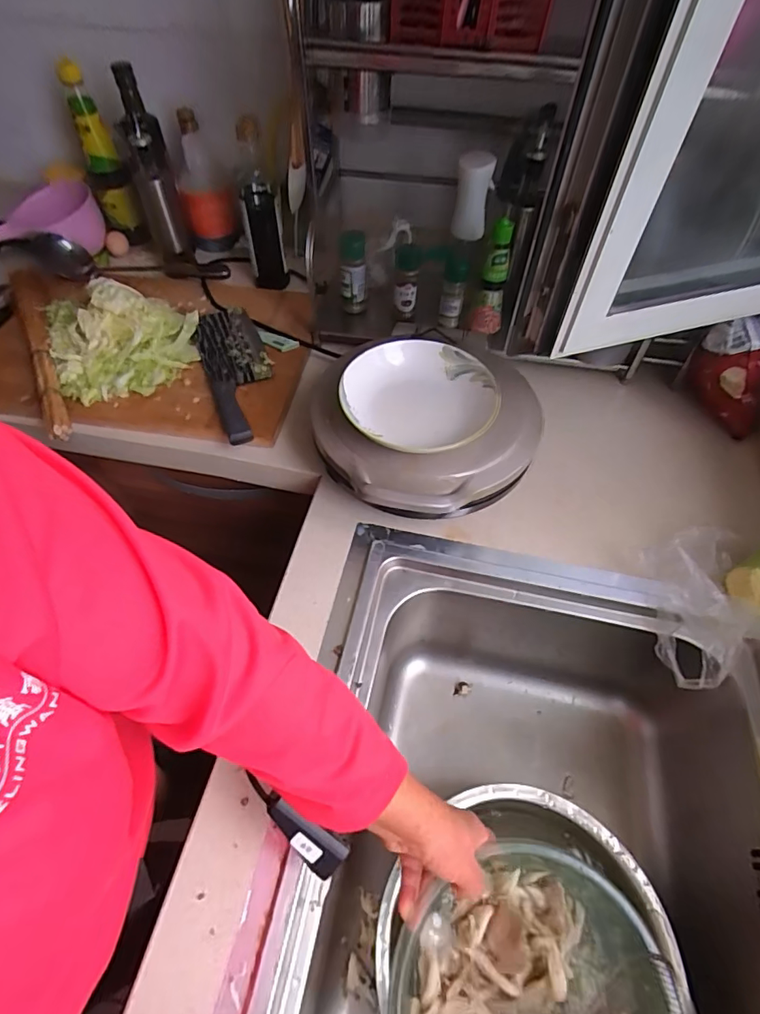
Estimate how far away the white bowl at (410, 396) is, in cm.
56.1
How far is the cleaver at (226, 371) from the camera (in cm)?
72.2
